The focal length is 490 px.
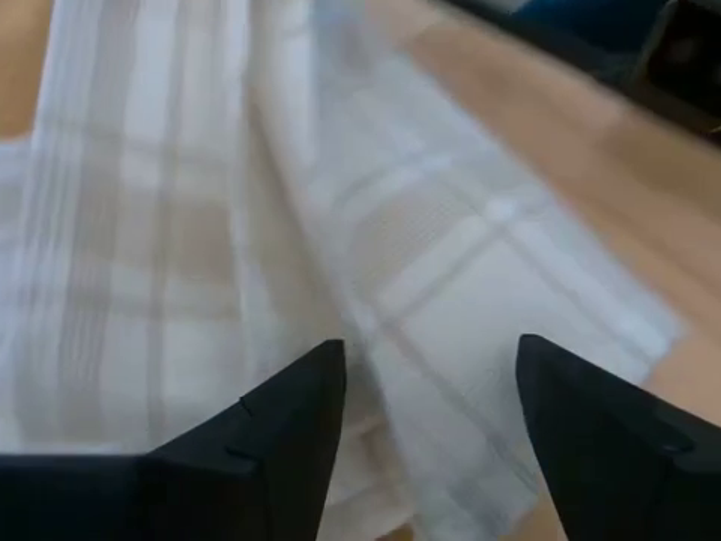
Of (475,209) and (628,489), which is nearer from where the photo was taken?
(628,489)

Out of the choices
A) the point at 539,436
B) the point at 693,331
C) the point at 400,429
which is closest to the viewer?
the point at 539,436

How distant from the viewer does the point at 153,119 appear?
14.5 centimetres

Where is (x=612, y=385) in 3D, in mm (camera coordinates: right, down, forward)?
(40, 18, 74)

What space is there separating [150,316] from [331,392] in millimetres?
76

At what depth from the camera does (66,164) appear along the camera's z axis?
0.140 meters

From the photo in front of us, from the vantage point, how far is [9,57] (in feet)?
0.726

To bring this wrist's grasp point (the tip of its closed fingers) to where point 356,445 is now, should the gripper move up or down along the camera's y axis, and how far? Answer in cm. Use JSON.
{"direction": "down", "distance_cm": 2.6}

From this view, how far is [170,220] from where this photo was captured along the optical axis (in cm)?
14.2

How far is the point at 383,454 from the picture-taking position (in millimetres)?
127

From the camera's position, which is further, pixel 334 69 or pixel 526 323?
pixel 334 69

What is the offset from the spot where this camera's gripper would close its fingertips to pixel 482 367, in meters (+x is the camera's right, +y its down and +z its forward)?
(0.013, 0.004, 0.009)

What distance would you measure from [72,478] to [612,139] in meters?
0.217

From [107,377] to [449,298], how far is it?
9.2 cm

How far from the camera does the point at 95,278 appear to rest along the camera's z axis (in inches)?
5.38

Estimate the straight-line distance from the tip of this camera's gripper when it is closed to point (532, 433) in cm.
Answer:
2.5

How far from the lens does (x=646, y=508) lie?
0.193ft

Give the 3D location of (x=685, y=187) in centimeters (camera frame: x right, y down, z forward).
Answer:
(12.7, -3.3, 18.0)

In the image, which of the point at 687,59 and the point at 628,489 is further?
the point at 687,59

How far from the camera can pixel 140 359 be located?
0.436 ft

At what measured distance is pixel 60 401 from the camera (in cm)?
12.9

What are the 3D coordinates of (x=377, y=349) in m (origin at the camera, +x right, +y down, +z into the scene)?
(0.004, 0.020, 0.121)

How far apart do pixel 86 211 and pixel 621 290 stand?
14.7 centimetres

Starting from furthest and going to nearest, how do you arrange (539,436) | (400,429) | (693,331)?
1. (693,331)
2. (400,429)
3. (539,436)

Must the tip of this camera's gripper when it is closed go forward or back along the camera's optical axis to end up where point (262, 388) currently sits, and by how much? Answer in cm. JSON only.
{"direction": "back", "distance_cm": 3.2}

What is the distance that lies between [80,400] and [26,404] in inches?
0.54

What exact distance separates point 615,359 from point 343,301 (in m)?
0.069
